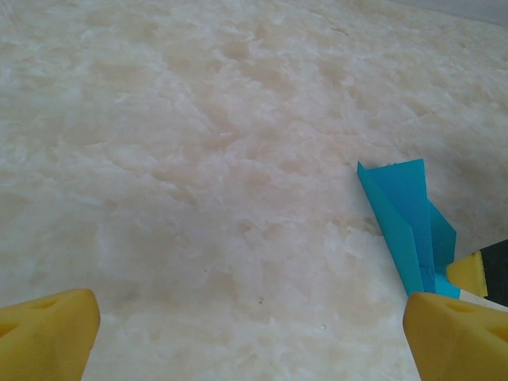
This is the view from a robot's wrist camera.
State the distance between the gripper fingertips and the paper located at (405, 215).
A. 24.5 centimetres B. 13.1 centimetres
-> A. 24.5 centimetres
